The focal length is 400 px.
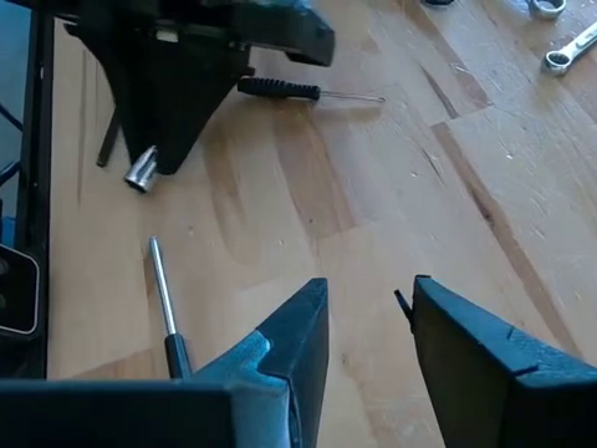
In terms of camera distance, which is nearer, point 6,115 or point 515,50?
point 515,50

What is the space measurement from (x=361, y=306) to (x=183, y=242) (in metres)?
0.10

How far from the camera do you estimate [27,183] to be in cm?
26.8

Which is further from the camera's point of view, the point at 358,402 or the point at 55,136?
the point at 55,136

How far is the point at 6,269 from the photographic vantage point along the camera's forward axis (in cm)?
20.4

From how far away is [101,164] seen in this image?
0.26 meters

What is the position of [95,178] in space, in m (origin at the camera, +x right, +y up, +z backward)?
(-0.126, 0.028, -0.262)

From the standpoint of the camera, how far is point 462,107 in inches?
9.31

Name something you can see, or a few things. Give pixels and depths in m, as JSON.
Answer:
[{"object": "black-handled screwdriver", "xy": [301, 91], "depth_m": 0.257}, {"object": "thin dark-handled rod", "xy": [177, 354], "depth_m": 0.191}, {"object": "short silver cylinder", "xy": [142, 168], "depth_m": 0.247}]

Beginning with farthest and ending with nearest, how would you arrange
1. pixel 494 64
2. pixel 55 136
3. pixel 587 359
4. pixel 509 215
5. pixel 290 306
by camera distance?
pixel 55 136, pixel 494 64, pixel 509 215, pixel 587 359, pixel 290 306

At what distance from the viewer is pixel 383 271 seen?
197mm

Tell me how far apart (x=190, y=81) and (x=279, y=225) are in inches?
3.86

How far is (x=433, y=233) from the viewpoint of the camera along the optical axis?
20.2 cm

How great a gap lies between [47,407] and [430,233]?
0.618ft

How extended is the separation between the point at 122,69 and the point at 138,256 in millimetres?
107

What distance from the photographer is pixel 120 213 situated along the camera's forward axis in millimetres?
245

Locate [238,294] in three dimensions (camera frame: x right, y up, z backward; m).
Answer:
(-0.030, -0.036, -0.206)

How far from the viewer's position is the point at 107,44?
0.754 feet
